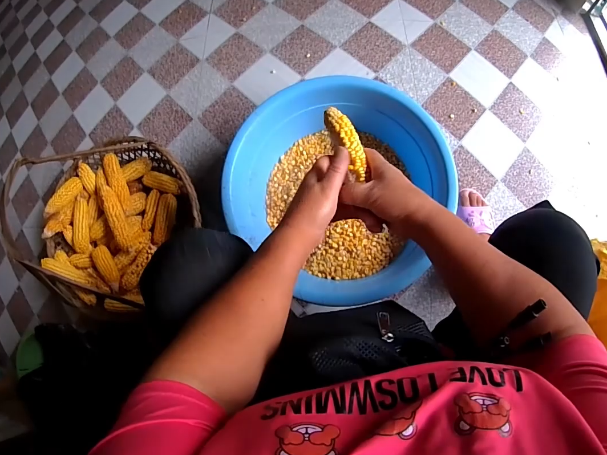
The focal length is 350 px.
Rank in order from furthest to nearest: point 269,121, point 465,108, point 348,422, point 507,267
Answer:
point 465,108
point 269,121
point 507,267
point 348,422

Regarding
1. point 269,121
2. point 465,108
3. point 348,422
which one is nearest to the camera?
point 348,422

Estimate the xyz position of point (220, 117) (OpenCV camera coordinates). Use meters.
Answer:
(-0.219, -0.292, 0.880)

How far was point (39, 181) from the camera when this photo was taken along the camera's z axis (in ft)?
3.048

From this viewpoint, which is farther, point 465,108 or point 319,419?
point 465,108

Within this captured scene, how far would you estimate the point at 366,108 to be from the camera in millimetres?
724

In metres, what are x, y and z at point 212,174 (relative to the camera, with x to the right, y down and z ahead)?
(-0.235, -0.137, 0.877)

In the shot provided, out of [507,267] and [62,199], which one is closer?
[507,267]

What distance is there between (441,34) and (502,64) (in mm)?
194

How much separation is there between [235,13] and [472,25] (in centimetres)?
72.2

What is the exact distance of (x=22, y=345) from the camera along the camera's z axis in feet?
1.796

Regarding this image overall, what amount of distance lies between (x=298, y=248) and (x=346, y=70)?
0.658 m

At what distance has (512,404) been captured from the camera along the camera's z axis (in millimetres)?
179

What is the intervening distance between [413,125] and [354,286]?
0.347 metres

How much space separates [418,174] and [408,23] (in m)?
0.472

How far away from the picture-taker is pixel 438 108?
2.668 ft

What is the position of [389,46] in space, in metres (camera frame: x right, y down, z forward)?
(0.239, -0.491, 0.847)

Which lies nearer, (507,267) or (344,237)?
(507,267)

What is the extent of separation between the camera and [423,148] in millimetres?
674

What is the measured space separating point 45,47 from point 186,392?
5.018 feet

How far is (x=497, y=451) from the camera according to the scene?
14.7cm

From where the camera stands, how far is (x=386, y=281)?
67.2 cm

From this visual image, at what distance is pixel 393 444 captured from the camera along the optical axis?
6.98 inches
